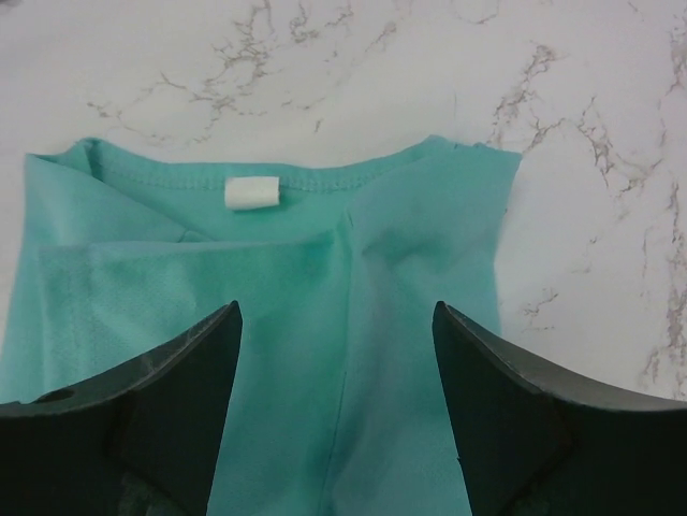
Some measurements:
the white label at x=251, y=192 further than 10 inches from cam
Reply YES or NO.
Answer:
NO
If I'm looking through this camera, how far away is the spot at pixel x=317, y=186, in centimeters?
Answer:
20.5 centimeters
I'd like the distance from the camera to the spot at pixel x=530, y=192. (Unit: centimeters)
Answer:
20.4 centimeters
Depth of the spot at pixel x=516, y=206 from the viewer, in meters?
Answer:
0.202 meters
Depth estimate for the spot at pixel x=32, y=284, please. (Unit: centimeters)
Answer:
19.4 centimeters
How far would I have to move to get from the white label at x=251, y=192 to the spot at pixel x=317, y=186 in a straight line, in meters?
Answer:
0.032 meters
